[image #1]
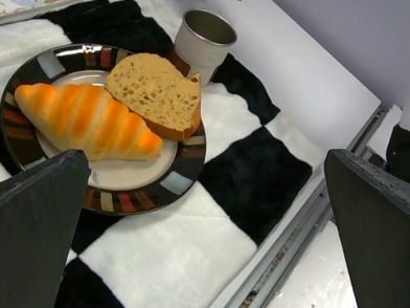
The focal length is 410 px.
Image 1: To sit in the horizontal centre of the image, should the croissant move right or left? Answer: right
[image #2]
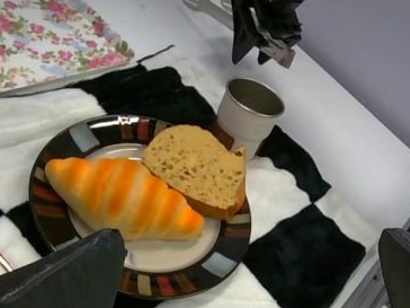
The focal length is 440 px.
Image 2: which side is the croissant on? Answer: left
